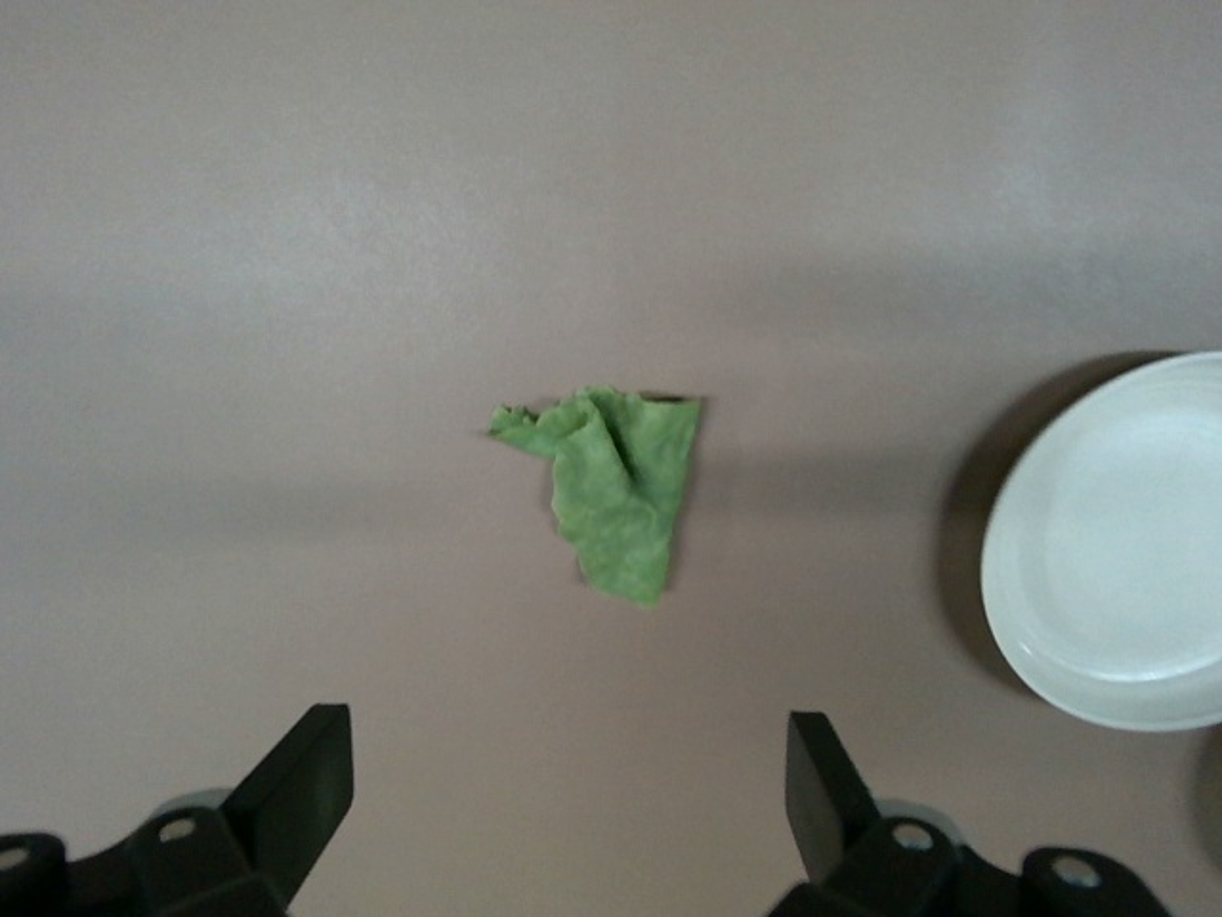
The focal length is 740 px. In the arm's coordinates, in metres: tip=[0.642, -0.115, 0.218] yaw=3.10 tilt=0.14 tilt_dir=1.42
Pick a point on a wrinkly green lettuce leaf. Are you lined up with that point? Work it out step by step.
Wrinkly green lettuce leaf: at (617, 447)
Spot straight below the gripper: (602, 499)
Error right in the picture: about 0.008 m
Error up in the picture: about 0.024 m
Picture right, in the arm's axes = (cos(yaw), sin(yaw)) = (cos(3.10), sin(3.10)) = (-0.999, 0.042)
Picture up, in the arm's axes = (-sin(yaw), cos(yaw)) = (-0.042, -0.999)
Move = error right * picture right + error up * picture up = 0.008 * (-0.999, 0.042) + 0.024 * (-0.042, -0.999) = (-0.009, -0.024) m
Goal = tip + move = (0.642, -0.115) + (-0.009, -0.024) = (0.633, -0.139) m
Distance to move = sqrt((-0.009)^2 + (-0.024)^2) = 0.026 m
Lined up (within 0.02 m)? 0.026 >= 0.02, so no
